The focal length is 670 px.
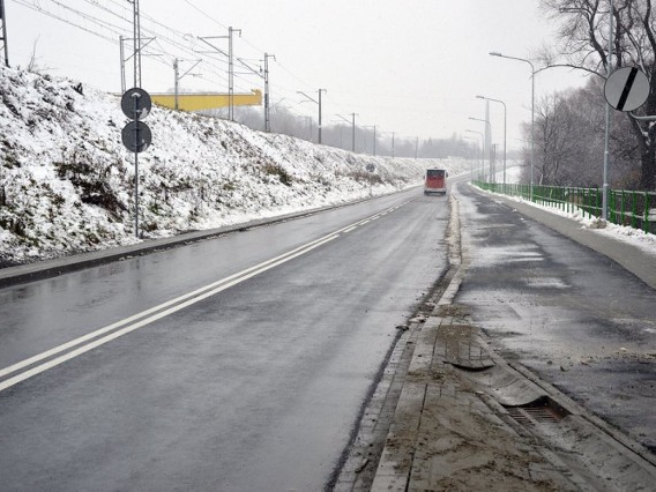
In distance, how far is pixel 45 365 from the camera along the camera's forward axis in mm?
6333

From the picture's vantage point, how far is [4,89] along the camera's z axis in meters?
20.8

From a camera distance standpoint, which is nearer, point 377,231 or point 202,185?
point 377,231

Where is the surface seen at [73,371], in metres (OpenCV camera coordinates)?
(-2.32, 1.14, 6.17)

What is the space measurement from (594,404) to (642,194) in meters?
17.9

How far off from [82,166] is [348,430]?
17.5 metres

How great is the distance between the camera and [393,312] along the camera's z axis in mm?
9086

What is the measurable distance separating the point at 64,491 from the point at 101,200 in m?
16.1

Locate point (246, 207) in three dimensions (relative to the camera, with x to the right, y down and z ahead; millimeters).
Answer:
(-3588, -1707, 29730)

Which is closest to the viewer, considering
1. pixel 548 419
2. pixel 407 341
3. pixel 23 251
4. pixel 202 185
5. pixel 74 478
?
pixel 74 478

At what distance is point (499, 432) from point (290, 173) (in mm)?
40906

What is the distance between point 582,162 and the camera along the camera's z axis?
77.2 metres

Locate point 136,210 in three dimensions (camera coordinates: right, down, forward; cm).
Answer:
(-497, -92, 1760)

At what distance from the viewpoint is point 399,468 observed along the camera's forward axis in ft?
12.8

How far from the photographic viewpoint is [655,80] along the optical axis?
36.6 metres

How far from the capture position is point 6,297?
33.2 ft

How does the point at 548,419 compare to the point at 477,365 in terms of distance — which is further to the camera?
the point at 477,365

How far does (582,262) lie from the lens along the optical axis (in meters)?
14.0

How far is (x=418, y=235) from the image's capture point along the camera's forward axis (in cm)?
2112

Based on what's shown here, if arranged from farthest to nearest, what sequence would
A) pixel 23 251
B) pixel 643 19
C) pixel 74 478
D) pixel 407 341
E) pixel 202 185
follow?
1. pixel 643 19
2. pixel 202 185
3. pixel 23 251
4. pixel 407 341
5. pixel 74 478

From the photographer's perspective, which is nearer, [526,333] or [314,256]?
[526,333]

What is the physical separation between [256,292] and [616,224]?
17477 millimetres

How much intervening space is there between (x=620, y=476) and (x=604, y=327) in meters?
4.29
